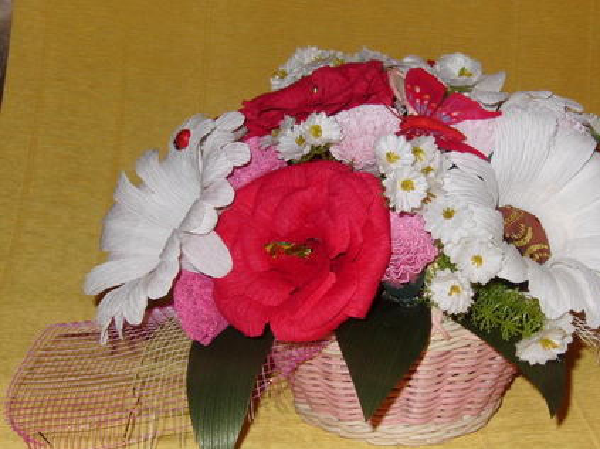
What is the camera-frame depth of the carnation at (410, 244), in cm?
80.0
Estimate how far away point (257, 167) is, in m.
0.796
